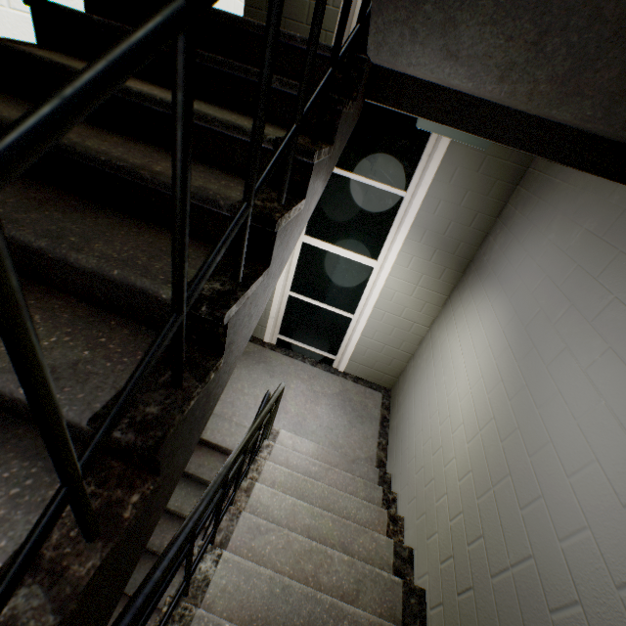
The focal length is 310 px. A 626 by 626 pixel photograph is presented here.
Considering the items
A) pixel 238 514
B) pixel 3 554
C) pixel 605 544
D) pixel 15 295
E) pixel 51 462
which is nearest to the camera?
pixel 15 295

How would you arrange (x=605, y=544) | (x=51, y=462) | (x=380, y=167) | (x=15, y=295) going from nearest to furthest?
(x=15, y=295), (x=51, y=462), (x=605, y=544), (x=380, y=167)

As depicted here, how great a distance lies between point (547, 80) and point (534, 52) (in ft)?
0.47

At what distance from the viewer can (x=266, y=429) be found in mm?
2998

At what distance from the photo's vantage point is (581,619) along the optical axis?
1.14 m

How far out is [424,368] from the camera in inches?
146

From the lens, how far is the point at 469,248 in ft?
11.4

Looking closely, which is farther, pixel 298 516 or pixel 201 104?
pixel 298 516

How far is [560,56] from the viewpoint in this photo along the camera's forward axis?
106cm

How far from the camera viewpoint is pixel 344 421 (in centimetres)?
411

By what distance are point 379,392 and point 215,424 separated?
2372 mm

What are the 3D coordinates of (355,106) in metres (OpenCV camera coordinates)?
(0.21, -1.04, 1.57)

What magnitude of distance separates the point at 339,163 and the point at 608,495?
3433 mm

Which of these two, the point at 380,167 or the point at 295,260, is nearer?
the point at 380,167

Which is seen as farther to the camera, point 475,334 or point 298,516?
point 475,334

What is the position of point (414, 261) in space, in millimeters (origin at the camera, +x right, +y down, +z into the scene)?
(1196, -607, 3699)

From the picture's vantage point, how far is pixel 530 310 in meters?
2.12

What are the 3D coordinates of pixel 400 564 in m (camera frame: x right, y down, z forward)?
(0.65, 1.88, 2.34)

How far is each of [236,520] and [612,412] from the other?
7.23 feet

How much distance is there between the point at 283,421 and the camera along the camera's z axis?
3.87 m

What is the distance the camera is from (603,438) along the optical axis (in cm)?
131

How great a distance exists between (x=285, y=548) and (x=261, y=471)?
769 mm

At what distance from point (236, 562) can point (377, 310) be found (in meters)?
3.06
